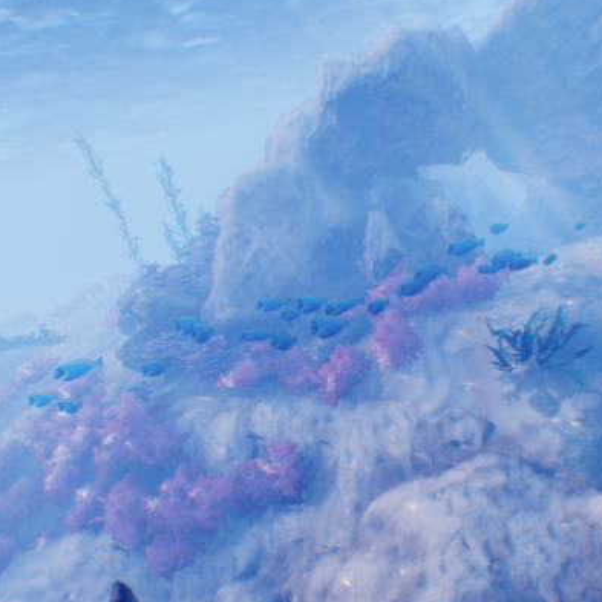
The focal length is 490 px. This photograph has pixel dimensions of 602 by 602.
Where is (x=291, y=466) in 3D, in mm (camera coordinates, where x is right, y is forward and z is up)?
(-176, 10116, -3580)

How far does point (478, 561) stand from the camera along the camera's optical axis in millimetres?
5828

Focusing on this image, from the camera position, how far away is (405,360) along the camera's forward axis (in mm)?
10372

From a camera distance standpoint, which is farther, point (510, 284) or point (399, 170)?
point (399, 170)

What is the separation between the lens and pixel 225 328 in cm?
1446

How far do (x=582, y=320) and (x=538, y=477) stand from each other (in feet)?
12.7

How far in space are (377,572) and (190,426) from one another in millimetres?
6821

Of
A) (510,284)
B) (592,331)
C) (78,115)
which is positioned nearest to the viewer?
(592,331)

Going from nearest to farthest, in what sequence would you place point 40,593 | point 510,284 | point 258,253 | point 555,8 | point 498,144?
point 40,593
point 510,284
point 258,253
point 555,8
point 498,144

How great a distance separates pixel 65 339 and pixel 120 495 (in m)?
13.3

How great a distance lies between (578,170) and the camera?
17.4 metres

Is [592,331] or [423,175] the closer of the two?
[592,331]

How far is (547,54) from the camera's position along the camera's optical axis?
53.4ft

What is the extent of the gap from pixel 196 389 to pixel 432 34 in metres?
12.0

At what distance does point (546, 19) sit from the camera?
16.1 meters

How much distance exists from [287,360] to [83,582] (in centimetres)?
667

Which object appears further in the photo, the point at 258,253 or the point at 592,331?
the point at 258,253

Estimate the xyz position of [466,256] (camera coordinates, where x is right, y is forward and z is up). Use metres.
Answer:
(4.89, 14.33, 1.21)

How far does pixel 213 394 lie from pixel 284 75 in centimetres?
3359

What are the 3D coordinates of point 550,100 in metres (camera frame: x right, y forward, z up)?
(8.36, 16.78, 6.51)

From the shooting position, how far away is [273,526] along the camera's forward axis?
31.9 feet

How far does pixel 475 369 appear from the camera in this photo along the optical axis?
9.75 m

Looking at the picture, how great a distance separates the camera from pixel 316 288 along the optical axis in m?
14.9
